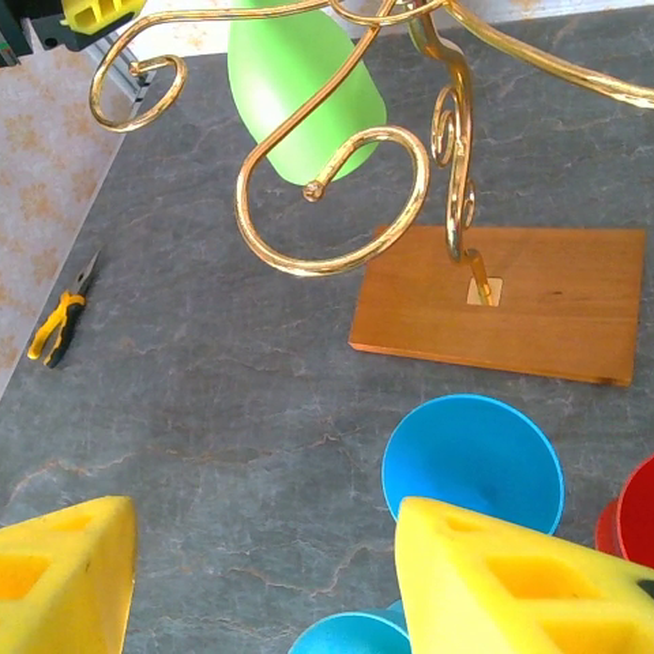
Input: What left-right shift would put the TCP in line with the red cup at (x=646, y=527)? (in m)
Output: 0.186 metres to the right
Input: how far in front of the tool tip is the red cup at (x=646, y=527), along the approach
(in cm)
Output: 11.9 centimetres
